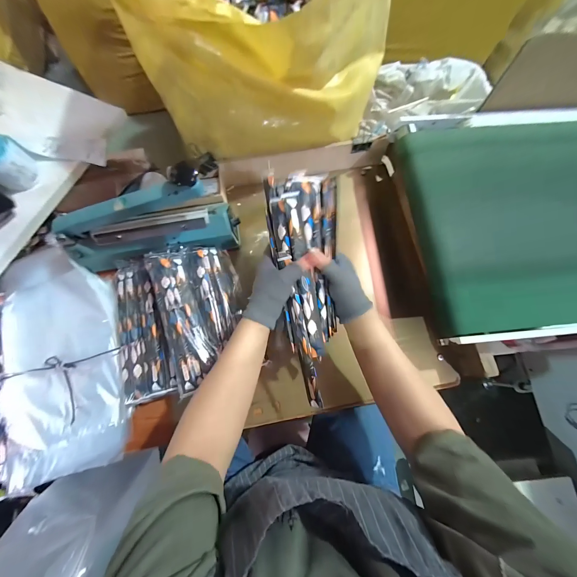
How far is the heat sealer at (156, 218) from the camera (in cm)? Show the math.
Edge pixels: (57, 239), (231, 209)
Physical size ≈ 30.3 cm
Apparent size = √((231 − 57)² + (239 − 209)²) = 177 px
Focal length ≈ 250 px
Depth = focal length × physical size ÷ apparent size = 250 × 30.3 ÷ 177 = 42.8 cm
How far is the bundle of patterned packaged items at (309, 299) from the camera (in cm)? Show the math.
Edge pixels: (309, 176), (312, 407)
Physical size ≈ 34.5 cm
Apparent size = √((312 − 309)² + (407 − 176)²) = 231 px
Depth = focal length × physical size ÷ apparent size = 250 × 34.5 ÷ 231 = 37.3 cm
